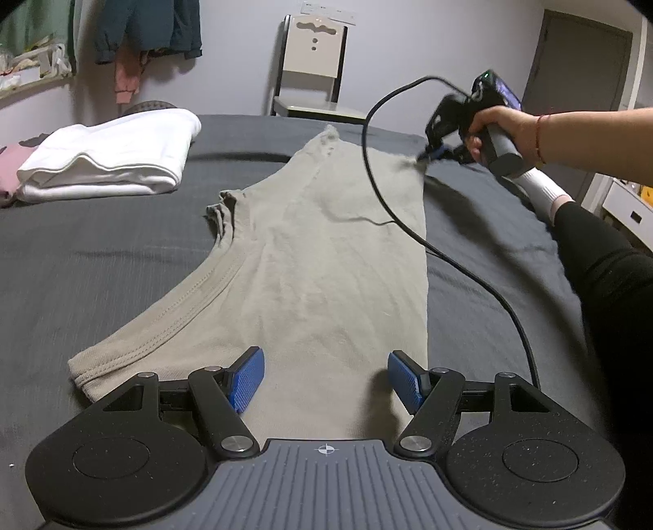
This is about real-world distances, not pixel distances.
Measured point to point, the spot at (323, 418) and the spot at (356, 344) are 53 mm apart.
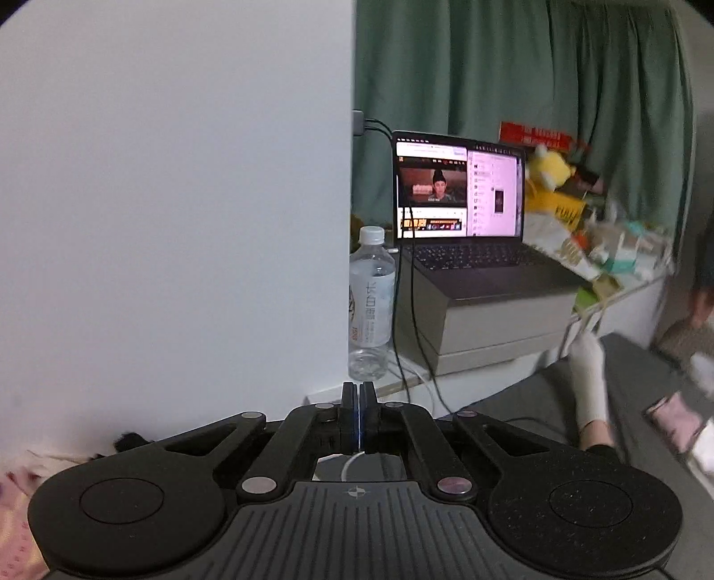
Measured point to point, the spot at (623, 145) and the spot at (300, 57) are 1610 mm apart.
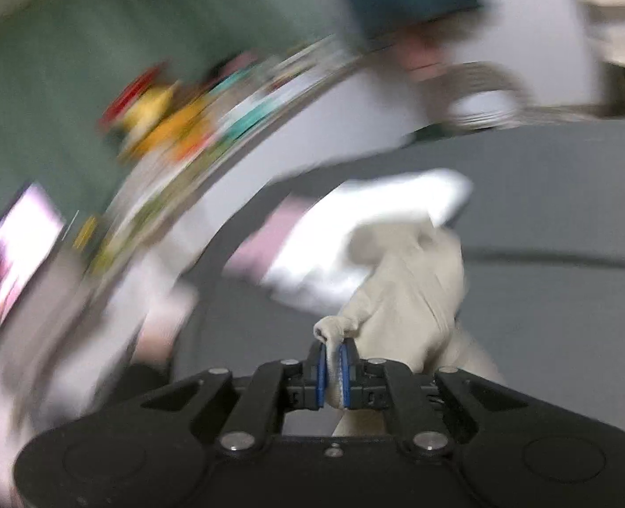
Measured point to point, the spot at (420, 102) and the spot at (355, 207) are 1362 mm apart.
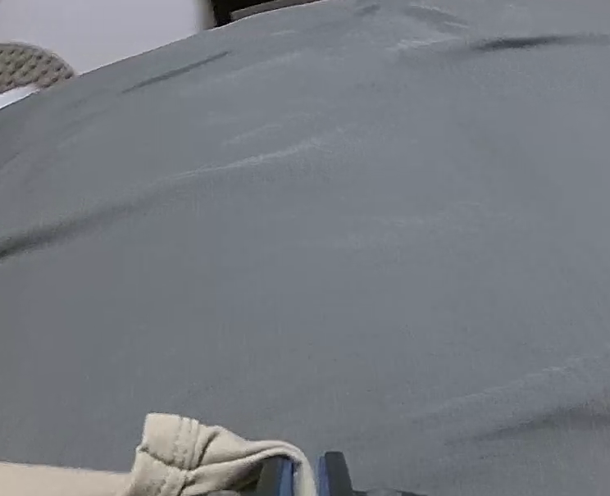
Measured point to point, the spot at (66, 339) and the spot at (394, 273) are 150 mm apart.
